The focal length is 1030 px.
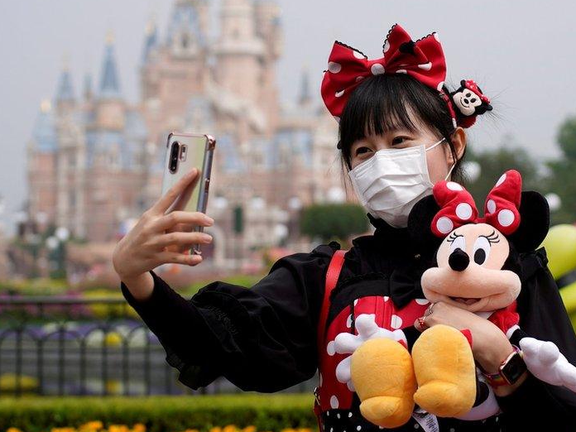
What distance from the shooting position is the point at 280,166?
67837mm

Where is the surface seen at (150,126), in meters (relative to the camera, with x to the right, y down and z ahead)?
(-9.48, -6.19, 71.74)

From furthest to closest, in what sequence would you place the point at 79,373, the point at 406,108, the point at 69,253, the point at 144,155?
the point at 144,155
the point at 69,253
the point at 79,373
the point at 406,108

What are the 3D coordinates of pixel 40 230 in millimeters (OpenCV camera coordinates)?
(-15737, 920, 66522)

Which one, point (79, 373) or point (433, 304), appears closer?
point (433, 304)

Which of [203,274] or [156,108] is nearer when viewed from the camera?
[203,274]

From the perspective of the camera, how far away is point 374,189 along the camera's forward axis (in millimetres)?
2100

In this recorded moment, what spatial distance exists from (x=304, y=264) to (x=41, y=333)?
27.0 feet

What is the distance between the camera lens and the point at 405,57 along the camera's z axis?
2.18 m

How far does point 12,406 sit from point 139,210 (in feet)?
193

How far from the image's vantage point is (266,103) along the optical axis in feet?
245

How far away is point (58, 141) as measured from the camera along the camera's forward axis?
72.5 metres

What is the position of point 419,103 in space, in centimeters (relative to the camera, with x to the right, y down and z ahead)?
(27, -24, 216)

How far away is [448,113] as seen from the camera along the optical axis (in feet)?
7.21

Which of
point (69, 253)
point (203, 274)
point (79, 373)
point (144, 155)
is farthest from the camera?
point (144, 155)

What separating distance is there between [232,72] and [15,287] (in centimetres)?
4576

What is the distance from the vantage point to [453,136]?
7.30 feet

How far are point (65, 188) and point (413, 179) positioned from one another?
231 ft

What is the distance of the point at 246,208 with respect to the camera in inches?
2418

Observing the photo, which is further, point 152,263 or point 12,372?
point 12,372

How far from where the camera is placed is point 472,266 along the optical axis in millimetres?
1869

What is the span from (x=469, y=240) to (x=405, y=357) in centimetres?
26

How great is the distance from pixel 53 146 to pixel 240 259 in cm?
2213
